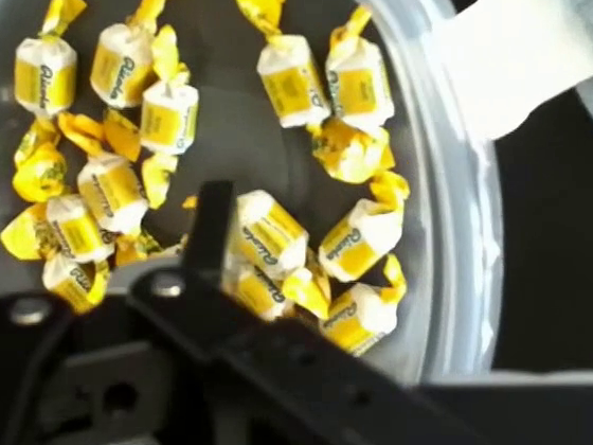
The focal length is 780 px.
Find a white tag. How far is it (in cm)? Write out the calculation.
Position in the image: (519, 50)
Endpoints: (454, 87), (571, 10)
Size in the image = √((571 - 454)² + (87 - 10)²) = 140 px
Actual size ≈ 3.5 cm
Depth = focal length · actual size / size in the image = 780 · 3.5 / 140 = 19.5 cm
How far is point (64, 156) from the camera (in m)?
0.248
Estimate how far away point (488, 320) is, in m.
0.206
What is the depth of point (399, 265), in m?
0.227
